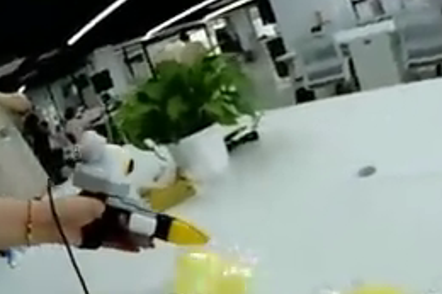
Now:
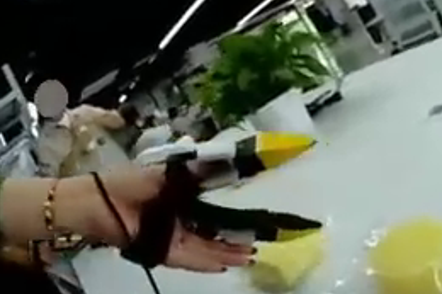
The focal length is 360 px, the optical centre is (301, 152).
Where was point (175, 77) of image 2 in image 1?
[76, 77]
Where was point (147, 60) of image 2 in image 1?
[51, 54]
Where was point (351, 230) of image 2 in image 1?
[291, 284]
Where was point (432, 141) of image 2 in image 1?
[364, 203]
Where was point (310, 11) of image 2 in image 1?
[219, 32]
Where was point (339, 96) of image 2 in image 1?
[255, 135]
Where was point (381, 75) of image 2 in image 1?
[301, 122]
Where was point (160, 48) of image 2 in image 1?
[68, 44]
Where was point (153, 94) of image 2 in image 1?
[52, 90]
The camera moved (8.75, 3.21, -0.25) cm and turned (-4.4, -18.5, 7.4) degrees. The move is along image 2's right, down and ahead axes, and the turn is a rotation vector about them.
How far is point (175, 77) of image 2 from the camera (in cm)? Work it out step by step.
In image 1: (76, 77)
Lens distortion: too large to triangulate
Depth by eye ≈ 568.3 cm
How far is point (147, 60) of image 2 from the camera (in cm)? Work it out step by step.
In image 1: (51, 54)
Lens distortion: too large to triangulate
Depth by eye ≈ 554.8 cm
